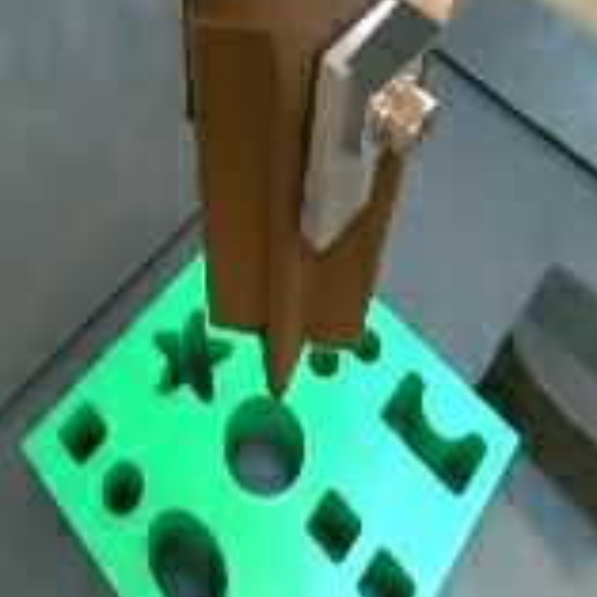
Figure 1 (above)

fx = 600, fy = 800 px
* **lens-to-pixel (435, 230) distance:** 21.2 inches
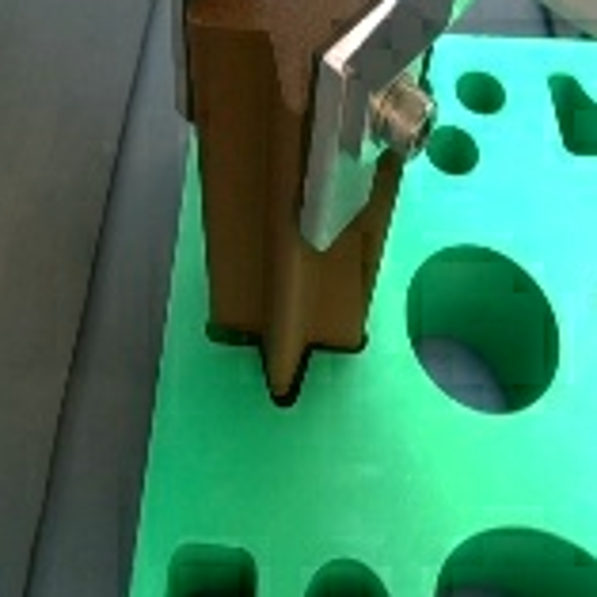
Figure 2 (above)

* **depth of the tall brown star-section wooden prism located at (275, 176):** 5.4 inches
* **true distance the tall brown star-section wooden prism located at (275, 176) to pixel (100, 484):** 5.8 inches
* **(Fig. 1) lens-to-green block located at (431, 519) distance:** 14.9 inches
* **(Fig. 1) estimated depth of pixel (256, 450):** 16.9 inches
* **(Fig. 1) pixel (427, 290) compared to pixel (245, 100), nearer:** pixel (245, 100)
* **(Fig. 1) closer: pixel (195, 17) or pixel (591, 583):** pixel (195, 17)
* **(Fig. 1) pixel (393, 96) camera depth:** 4.4 inches
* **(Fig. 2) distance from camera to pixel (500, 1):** 14.8 inches
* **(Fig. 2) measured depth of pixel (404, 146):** 4.5 inches
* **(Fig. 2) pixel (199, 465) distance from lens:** 7.5 inches
